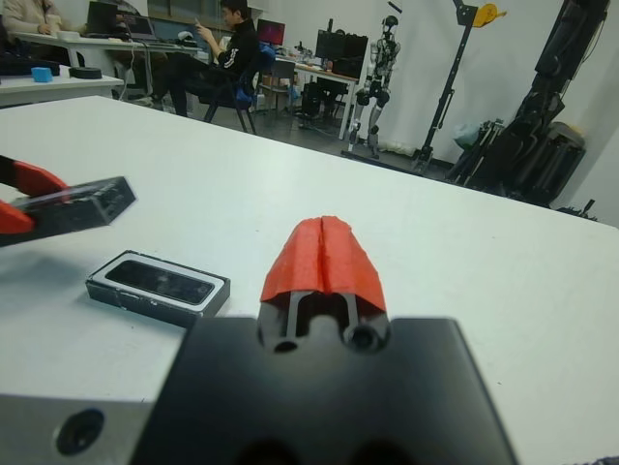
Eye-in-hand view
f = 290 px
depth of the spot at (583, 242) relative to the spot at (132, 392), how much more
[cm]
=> 32.6 cm behind.
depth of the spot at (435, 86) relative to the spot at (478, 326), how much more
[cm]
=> 271.9 cm behind.
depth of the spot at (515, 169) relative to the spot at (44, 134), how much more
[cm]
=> 166.0 cm behind.
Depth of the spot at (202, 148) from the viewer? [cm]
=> Its depth is about 58.9 cm.
